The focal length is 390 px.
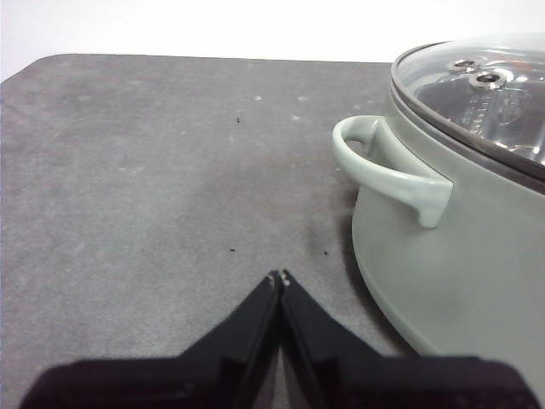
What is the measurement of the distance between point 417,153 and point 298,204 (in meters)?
0.183

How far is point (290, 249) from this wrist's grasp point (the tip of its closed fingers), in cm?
17.4

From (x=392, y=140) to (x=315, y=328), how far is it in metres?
0.134

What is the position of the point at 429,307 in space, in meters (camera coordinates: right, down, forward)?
(0.075, 0.051, 0.195)

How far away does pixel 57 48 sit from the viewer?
69.3cm

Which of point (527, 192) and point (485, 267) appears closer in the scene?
point (527, 192)

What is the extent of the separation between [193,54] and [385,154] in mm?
618

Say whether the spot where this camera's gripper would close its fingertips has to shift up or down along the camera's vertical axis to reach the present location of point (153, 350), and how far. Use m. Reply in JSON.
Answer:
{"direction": "down", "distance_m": 0.059}

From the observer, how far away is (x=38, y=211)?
0.328 metres

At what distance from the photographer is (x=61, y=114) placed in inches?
19.10

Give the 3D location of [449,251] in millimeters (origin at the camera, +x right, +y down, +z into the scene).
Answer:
(77, 21, 177)

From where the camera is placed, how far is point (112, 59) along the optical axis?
2.237 feet

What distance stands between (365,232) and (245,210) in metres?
0.131

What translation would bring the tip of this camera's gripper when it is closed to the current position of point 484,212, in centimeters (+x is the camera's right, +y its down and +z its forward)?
(8.3, -2.4, 2.4)

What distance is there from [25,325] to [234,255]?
5.52 inches

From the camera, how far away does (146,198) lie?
35.1 cm

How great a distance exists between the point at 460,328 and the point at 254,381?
135 mm

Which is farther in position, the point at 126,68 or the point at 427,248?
the point at 126,68

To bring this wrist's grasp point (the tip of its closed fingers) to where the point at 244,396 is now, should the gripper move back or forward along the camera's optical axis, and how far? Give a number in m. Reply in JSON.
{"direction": "back", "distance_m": 0.059}

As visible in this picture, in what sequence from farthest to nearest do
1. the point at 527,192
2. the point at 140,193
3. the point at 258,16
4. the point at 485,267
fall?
the point at 258,16, the point at 140,193, the point at 485,267, the point at 527,192

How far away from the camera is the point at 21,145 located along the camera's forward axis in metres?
0.418

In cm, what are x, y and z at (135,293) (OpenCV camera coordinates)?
(-9.7, 6.0, 26.3)

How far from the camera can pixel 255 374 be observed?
0.273 ft

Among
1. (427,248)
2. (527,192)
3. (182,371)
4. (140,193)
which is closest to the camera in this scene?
(182,371)

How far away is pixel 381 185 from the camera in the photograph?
170 mm

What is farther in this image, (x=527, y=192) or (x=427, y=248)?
(x=427, y=248)

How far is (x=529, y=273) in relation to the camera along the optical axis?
149mm
